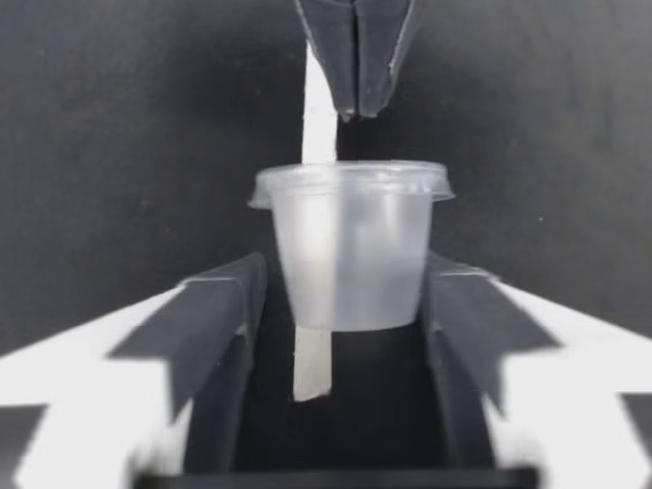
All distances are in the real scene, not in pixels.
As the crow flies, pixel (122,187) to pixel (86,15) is 5.2 cm.
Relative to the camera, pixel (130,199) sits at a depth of 16.1 cm.
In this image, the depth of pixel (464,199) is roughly 16.4 cm.
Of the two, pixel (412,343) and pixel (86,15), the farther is pixel (86,15).
